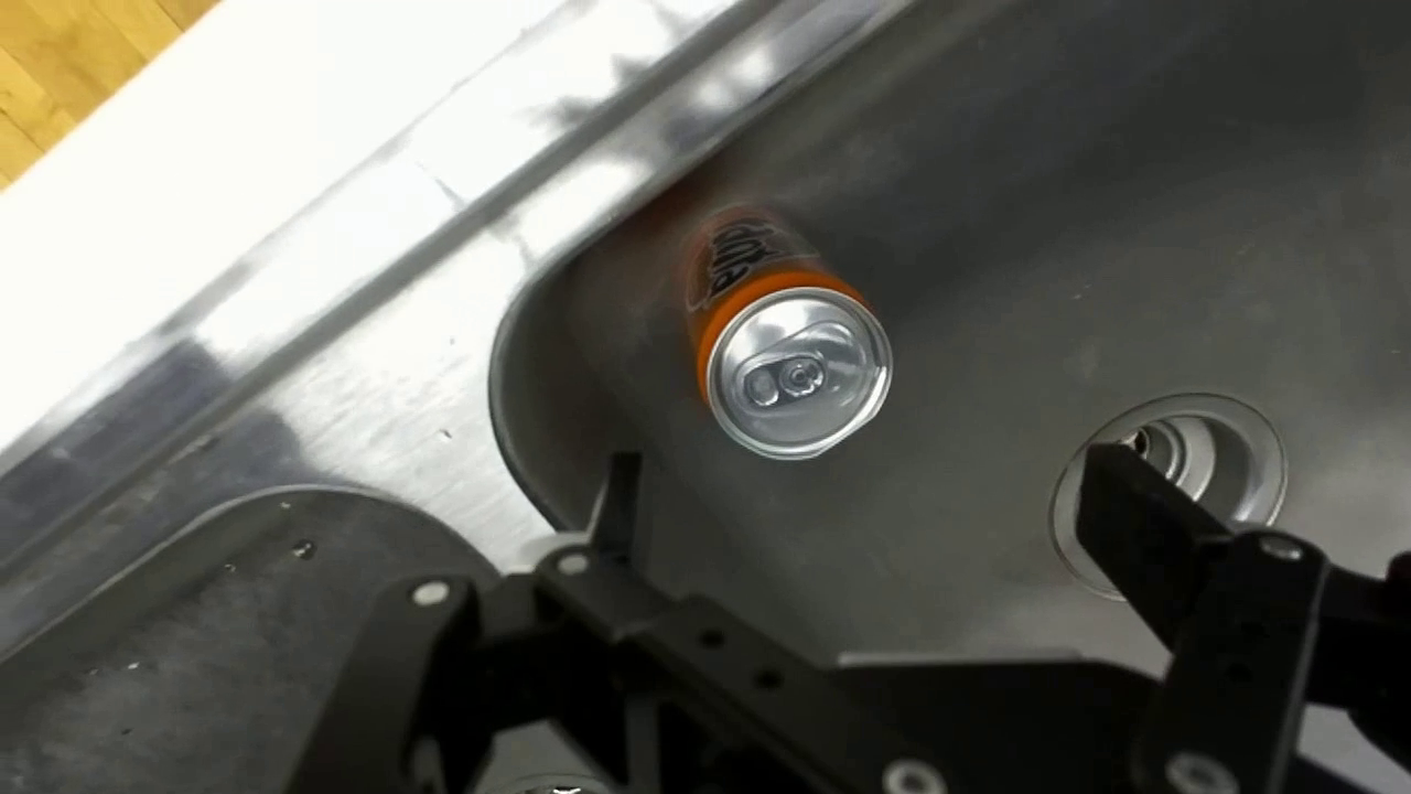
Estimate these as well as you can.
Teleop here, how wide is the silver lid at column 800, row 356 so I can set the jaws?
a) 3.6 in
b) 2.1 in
b
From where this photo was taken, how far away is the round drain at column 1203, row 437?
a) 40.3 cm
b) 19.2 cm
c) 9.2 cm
a
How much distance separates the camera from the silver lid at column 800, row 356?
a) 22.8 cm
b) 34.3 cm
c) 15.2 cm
a
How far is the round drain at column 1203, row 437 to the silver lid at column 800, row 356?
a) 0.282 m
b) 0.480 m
a
